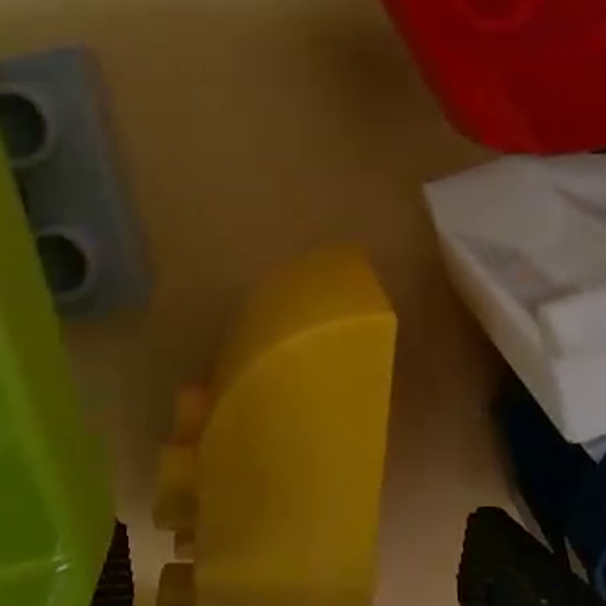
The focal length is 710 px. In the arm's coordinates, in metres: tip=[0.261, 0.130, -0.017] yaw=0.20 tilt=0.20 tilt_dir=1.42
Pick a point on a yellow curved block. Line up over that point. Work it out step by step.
Yellow curved block: pixel (301, 491)
Going straight down, the gripper lands at: (299, 552)
Offset right in the image ≈ -0.001 m
Offset up in the image ≈ 0.016 m
Image right, in the arm's axes = (cos(yaw), sin(yaw)) = (cos(0.20), sin(0.20)) = (0.980, 0.199)
Image up, in the arm's axes = (-sin(yaw), cos(yaw)) = (-0.199, 0.980)
Move = offset right * image right + offset up * image up = -0.001 * (0.980, 0.199) + 0.016 * (-0.199, 0.980) = (-0.004, 0.015) m
Target = tip + move = (0.261, 0.130) + (-0.004, 0.015) = (0.257, 0.145) m
Length of the move = sqrt((-0.004)^2 + 0.015^2) = 0.016 m
Lined up before moving (within 0.02 m)? 0.016 < 0.02, so yes
